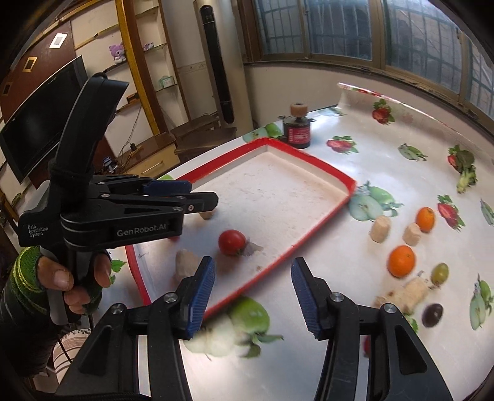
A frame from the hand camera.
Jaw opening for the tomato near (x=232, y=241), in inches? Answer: 1.2 in or so.
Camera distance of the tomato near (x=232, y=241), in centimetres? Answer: 20.1 cm or so.
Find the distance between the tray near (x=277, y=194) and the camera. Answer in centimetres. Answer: Depth: 27.7 cm.
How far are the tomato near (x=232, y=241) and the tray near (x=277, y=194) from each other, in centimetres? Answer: approx 11.2 cm
